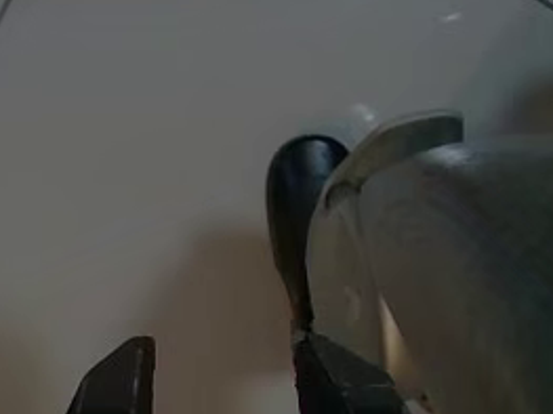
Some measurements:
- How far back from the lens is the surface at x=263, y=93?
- ~62.3 cm
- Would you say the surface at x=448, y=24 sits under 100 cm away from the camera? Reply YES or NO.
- YES
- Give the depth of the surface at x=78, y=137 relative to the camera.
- ~62.1 cm
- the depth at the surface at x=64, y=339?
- ~63.1 cm
